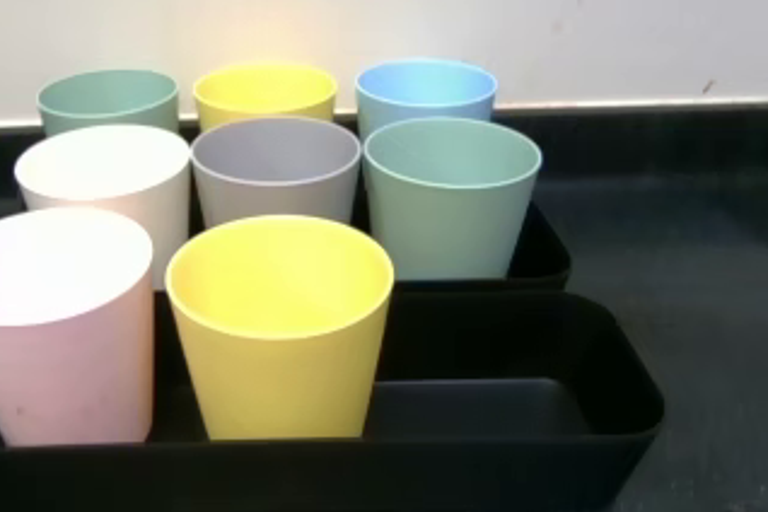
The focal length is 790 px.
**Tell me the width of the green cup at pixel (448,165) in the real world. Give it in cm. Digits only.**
6.6

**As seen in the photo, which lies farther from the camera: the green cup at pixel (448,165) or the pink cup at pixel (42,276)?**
green cup

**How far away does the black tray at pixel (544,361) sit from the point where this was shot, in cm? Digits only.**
33.7

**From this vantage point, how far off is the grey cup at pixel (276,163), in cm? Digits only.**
37.1

